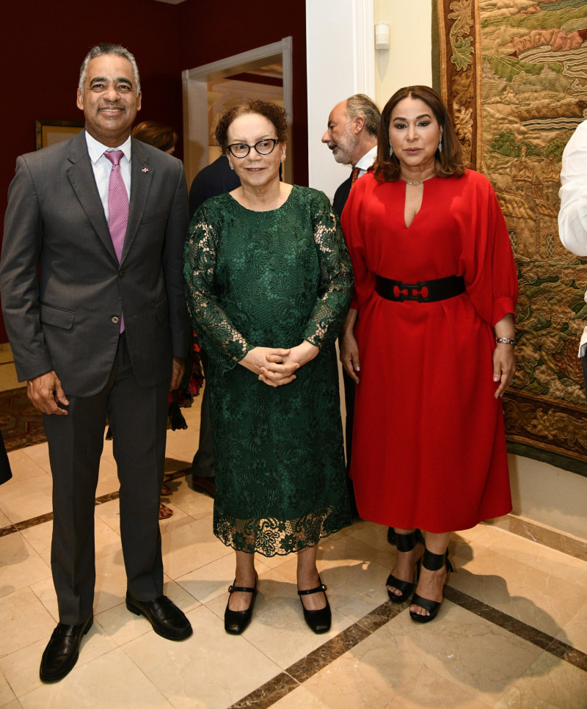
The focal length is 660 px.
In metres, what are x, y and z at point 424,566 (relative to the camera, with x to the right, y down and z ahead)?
(0.47, 0.75, 2.35)

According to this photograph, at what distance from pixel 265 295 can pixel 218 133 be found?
0.53m

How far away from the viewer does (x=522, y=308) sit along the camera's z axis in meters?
2.75

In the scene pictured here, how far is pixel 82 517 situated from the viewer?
83.4 inches

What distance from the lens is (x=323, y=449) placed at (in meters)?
2.20

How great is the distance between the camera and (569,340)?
2.65 metres

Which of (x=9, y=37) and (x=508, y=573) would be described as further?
(x=9, y=37)

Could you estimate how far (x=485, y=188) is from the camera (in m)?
2.11

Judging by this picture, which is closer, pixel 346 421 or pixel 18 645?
pixel 18 645

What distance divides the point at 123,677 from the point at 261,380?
101cm

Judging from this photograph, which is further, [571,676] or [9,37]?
[9,37]

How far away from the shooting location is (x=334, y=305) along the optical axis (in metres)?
2.07

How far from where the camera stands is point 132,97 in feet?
6.31

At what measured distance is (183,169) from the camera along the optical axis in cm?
212

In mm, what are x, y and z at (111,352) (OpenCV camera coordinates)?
(-547, -6, 1988)

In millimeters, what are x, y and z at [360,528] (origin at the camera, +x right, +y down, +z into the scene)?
(301, 782, 2965)

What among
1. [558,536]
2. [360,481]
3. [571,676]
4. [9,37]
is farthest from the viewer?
[9,37]

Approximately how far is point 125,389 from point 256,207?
0.71 meters

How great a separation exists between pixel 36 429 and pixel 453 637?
313cm

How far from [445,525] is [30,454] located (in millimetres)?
2690

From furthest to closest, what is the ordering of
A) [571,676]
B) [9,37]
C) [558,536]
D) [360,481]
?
[9,37]
[558,536]
[360,481]
[571,676]

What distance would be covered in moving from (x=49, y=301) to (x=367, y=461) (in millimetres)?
1200

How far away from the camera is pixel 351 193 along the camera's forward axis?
7.66 feet
